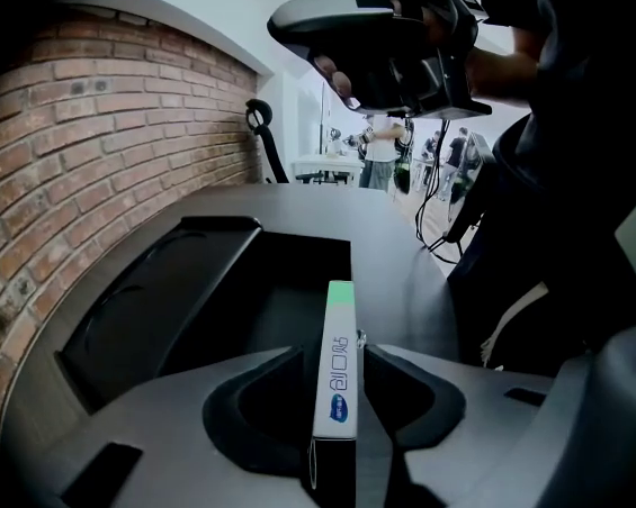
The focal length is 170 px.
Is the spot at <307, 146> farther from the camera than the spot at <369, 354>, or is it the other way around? The spot at <307, 146>.
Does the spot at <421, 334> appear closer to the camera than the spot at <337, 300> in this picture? No.
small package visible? Yes.
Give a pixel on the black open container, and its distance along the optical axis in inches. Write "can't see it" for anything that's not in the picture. <233, 302>, 6.7 inches
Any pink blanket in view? No.
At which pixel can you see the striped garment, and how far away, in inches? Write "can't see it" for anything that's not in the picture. can't see it
